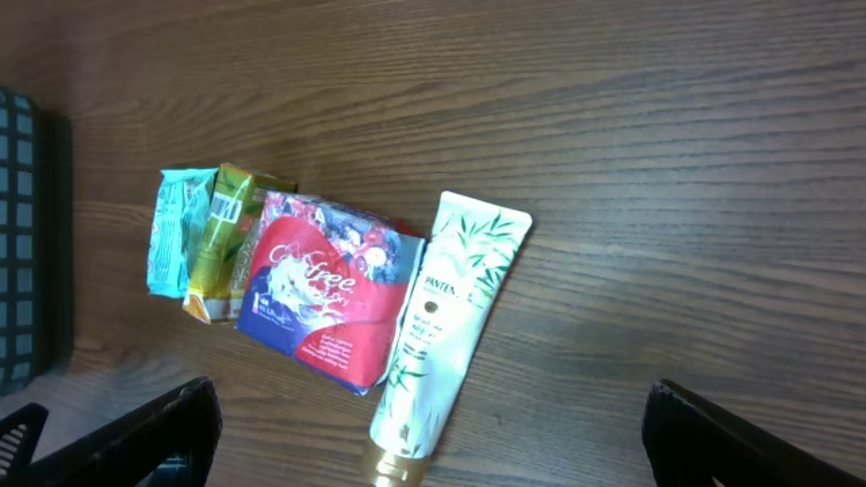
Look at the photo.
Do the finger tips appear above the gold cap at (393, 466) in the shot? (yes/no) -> yes
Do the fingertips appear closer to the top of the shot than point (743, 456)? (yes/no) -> yes
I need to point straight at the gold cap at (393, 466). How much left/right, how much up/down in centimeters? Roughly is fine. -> 3 cm to the left, then 19 cm down
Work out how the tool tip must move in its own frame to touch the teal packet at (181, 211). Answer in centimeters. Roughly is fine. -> 25 cm to the left, then 8 cm down, then 33 cm forward
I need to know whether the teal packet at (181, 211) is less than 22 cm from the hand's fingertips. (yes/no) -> no
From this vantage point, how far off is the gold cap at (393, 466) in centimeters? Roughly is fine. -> approximately 30 cm
